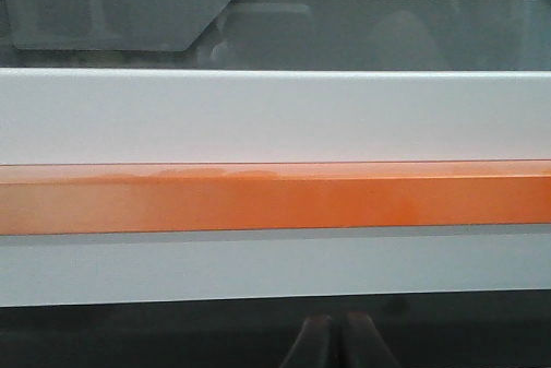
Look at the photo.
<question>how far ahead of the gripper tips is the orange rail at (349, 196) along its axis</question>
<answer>About 9.8 cm.</answer>
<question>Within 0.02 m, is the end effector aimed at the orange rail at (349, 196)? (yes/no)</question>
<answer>Yes.</answer>
